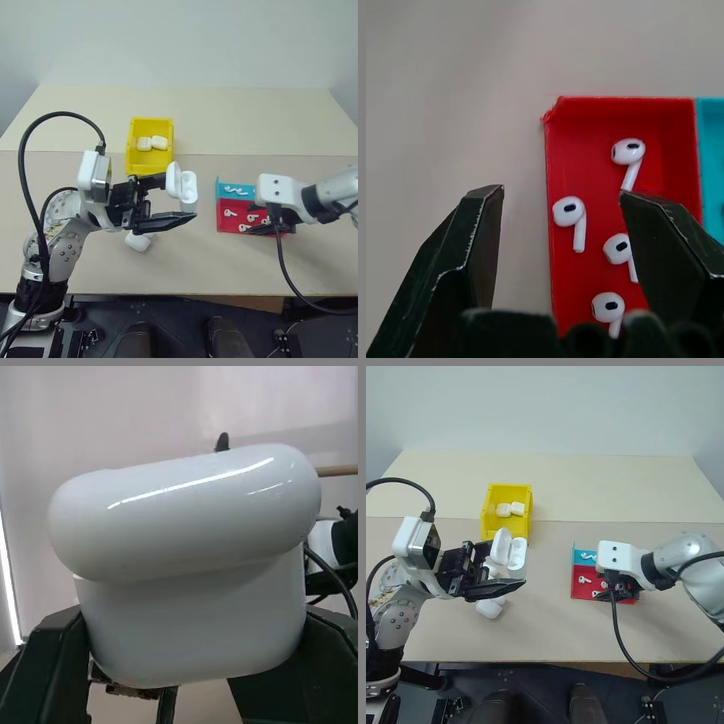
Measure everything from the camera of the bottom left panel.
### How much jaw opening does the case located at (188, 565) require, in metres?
Approximately 0.048 metres.

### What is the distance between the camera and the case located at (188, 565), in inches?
That's 3.0 inches.

